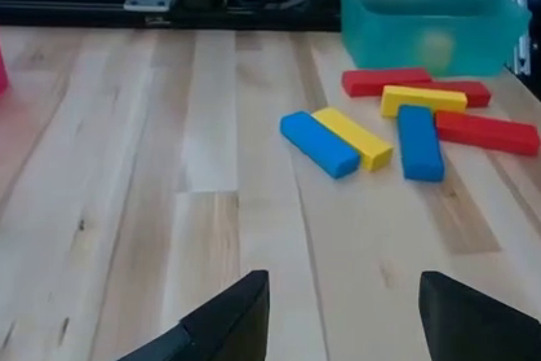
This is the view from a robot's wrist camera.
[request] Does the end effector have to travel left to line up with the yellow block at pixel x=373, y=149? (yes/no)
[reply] no
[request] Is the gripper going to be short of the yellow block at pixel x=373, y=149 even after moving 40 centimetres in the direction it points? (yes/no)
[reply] no
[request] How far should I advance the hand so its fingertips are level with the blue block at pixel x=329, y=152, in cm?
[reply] 23.0
